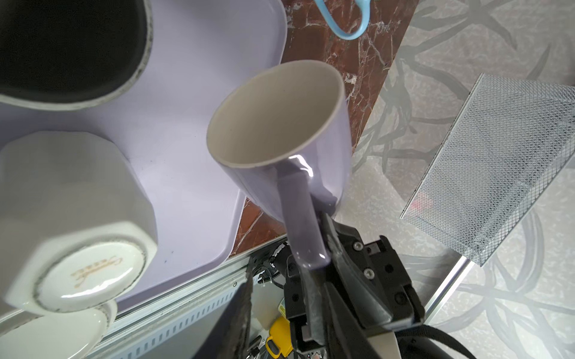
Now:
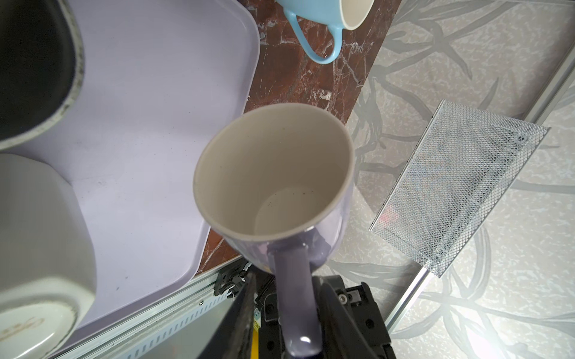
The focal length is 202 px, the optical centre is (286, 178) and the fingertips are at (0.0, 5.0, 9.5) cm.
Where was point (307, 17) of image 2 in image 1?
out of view
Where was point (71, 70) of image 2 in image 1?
[143, 39]
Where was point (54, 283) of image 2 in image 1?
[129, 227]
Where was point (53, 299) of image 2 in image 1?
[129, 240]
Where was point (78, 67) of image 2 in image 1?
[148, 36]
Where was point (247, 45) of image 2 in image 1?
[274, 28]
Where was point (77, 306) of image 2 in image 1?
[145, 251]
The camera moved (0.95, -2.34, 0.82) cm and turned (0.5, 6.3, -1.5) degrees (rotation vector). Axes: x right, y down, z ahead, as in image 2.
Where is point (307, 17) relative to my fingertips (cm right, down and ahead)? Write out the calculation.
Same point in image 1: out of view, so can't triangulate
Estimated depth ≈ 22.4 cm
Right of the camera ≈ 2.3 cm
Down from the camera ≈ -16.8 cm
Offset = (right, down, depth) − fingertips = (2.3, -16.8, 22.4) − (0.0, 5.0, 9.5) = (2.3, -21.8, 12.9) cm
Between the fingers? no
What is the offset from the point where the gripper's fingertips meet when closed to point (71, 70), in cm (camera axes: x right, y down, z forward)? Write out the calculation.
Same point in image 1: (143, 39)
Lens distortion: small
Corrected for the turn = (143, 39) rotated by (-0.5, -6.3, 1.5) degrees = (112, 25)
Shift in y = 25 − 70 = -45 px
Pixels from centre = 25 − 178 = -153 px
Depth = (focal length × move down − pixels from centre × move ahead) / shift = (202 × (-2.34) − (-153) × 0.82) / (-45) = (-472.68 − (-125.46)) / (-45) = -347.22 / (-45) = 7.7 cm
Right of the camera ≈ -8.3 cm
Down from the camera ≈ -3.9 cm
Offset = (right, down, depth) − fingertips = (-8.3, -3.9, 7.7) − (0.0, 5.0, 9.5) = (-8.3, -8.9, -1.8) cm
Between the fingers? no
